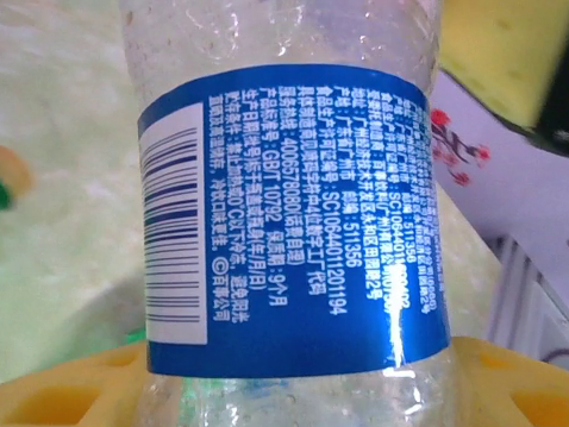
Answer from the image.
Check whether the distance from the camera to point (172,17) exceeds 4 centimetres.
Yes.

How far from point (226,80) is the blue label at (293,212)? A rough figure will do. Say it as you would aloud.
Two centimetres.

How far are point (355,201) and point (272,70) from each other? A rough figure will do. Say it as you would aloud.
Two centimetres.

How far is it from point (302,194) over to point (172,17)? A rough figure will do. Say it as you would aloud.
Four centimetres.

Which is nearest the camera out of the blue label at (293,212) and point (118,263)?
The blue label at (293,212).

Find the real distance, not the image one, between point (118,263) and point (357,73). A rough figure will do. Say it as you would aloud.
Twenty-six centimetres.

